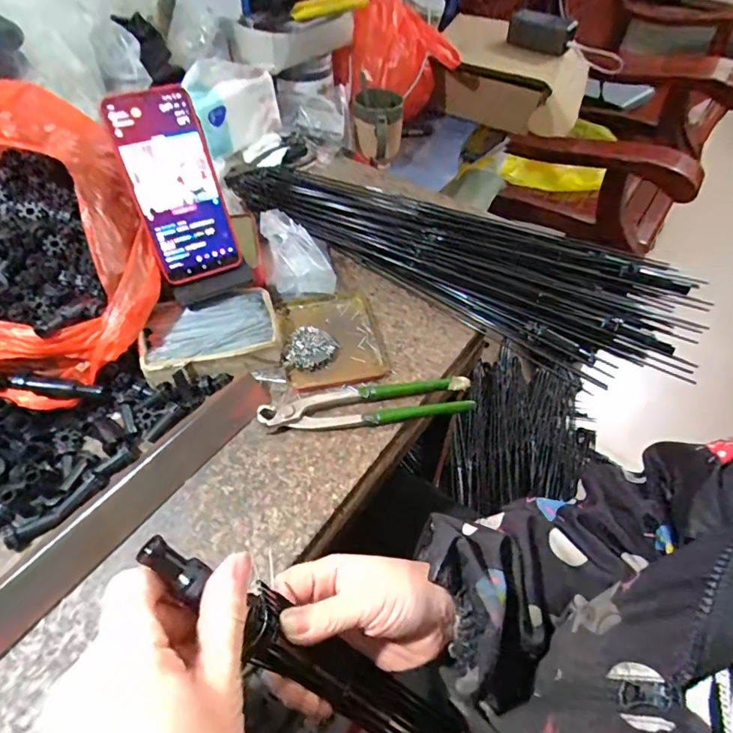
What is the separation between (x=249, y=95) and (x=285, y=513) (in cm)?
58.4

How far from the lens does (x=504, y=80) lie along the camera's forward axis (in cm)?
86.6

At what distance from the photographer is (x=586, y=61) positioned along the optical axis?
1132mm

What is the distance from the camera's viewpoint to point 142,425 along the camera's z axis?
0.433 m

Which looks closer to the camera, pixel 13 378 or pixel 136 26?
pixel 13 378

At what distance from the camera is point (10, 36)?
0.513m

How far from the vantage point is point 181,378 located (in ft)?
1.453

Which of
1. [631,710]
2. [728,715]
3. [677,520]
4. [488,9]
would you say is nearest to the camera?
[728,715]

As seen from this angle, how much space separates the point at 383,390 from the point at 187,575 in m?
0.271

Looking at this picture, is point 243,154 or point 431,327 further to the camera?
point 243,154

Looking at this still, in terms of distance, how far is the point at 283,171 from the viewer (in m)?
0.674

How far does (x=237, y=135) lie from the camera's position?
68.0cm

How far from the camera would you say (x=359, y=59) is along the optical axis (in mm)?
835

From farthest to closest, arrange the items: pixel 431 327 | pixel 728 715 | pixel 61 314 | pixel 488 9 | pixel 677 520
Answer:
1. pixel 488 9
2. pixel 431 327
3. pixel 61 314
4. pixel 677 520
5. pixel 728 715

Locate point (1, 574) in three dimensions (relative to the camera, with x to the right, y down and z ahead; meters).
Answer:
(-0.269, 0.153, 0.357)

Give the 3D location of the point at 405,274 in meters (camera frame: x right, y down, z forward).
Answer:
(0.047, -0.109, 0.575)

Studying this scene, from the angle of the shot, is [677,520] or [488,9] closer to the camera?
[677,520]

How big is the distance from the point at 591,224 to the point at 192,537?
137.0 cm

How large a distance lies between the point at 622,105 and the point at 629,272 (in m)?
1.690

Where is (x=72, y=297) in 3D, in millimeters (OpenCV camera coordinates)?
(-261, -61, 429)

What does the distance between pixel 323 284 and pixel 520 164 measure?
1.261 metres

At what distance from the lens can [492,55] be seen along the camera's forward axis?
1.079m

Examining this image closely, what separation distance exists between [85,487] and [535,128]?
3.048 ft
